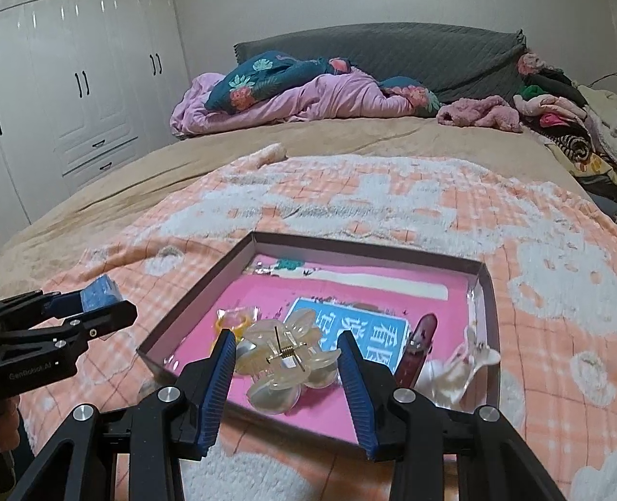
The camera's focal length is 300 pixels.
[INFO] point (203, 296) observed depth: 32.1 cm.
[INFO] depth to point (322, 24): 177.6 cm.
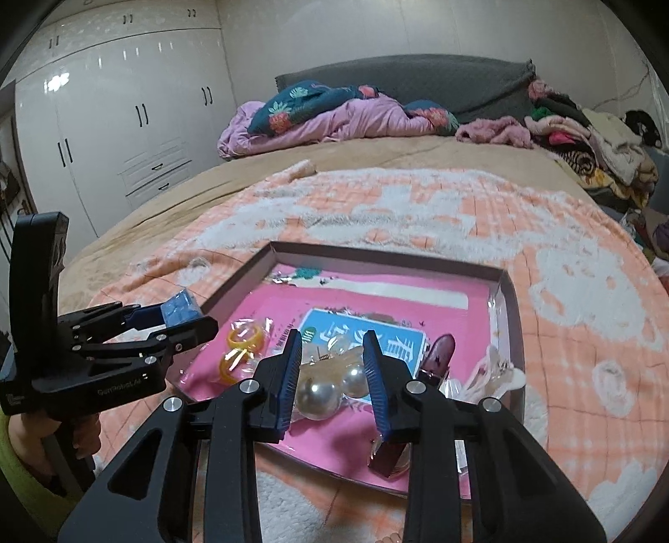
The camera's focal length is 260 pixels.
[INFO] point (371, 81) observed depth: 154.2 cm.
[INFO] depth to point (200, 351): 24.9 cm.
